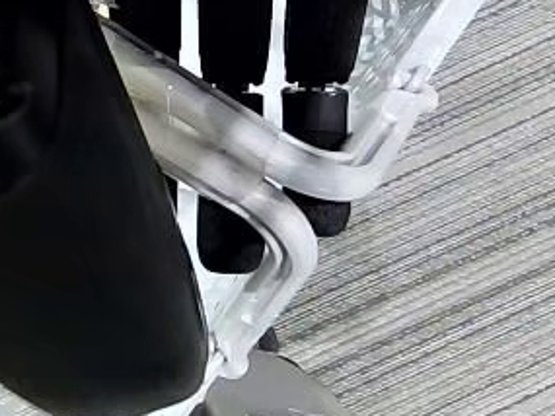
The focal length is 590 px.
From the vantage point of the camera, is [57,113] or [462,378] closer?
[57,113]

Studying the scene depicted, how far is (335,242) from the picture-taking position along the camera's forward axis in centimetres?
63.2

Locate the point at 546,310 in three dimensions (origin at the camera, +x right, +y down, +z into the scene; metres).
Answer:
(0.266, 0.100, 0.649)

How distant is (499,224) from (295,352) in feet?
0.821

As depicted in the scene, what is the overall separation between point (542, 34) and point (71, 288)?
2.331 feet

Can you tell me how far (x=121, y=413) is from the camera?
0.087 m

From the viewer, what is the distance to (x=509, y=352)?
2.106ft

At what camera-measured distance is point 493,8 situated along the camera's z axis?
0.671m

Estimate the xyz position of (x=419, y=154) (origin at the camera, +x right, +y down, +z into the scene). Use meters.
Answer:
(0.148, -0.059, 0.649)

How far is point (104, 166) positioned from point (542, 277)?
25.98 inches

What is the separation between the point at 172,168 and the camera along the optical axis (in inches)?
4.83

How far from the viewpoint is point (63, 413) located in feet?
0.276

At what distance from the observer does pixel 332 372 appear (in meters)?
0.621

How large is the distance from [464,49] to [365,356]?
0.345 m

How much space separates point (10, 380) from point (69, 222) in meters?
0.030

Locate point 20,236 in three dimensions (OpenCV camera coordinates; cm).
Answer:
(-2.7, 0.3, 6.0)

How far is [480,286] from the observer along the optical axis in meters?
0.644

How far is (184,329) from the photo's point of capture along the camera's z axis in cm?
8.2

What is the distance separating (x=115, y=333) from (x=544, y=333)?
64.9cm
